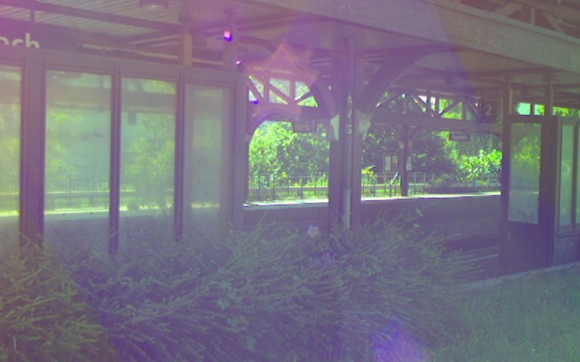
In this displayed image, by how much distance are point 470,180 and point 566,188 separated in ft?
96.4

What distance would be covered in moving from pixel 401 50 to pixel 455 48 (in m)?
0.65

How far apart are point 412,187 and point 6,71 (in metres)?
32.6

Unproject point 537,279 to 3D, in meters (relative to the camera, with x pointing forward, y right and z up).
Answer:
(8.93, 3.06, -1.18)

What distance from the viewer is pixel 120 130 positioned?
5333 mm

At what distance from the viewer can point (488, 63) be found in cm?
1015

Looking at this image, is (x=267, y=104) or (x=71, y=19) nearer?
(x=71, y=19)

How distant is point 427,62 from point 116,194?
608 cm

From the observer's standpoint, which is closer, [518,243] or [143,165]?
[143,165]

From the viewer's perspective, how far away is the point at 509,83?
1289 cm

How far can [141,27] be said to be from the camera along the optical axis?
7548 millimetres

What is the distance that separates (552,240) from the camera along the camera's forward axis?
10.7 metres

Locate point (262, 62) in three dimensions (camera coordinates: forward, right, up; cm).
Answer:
(1003, -39, 161)

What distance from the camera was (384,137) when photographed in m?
39.7

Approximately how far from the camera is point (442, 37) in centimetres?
736

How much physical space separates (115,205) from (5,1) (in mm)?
2367

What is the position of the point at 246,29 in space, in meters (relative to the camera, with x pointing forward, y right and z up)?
(7.19, -0.43, 1.47)

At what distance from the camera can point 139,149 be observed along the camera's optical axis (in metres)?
5.50

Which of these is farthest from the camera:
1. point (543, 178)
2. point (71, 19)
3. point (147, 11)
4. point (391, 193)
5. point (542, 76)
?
point (391, 193)

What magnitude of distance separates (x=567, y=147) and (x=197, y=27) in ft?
20.6

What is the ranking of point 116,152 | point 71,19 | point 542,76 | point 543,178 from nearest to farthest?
1. point 116,152
2. point 71,19
3. point 543,178
4. point 542,76

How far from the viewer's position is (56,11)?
674 cm

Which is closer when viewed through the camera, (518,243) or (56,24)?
(56,24)
